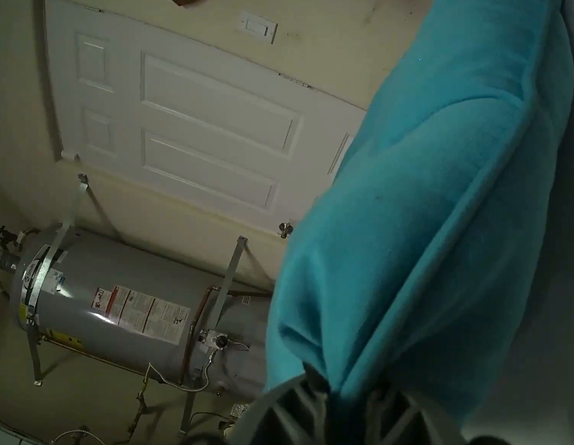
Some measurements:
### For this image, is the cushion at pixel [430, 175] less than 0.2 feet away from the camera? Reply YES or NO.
NO

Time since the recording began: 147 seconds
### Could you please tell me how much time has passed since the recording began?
147 seconds have passed since the recording began.

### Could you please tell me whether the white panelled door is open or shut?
The white panelled door is shut.

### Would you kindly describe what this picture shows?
A gripper holds a turquoise cushion-like fabric item in front of a room with a white panelled door and a strapped grey water heater, all seen at a sideways tilt.

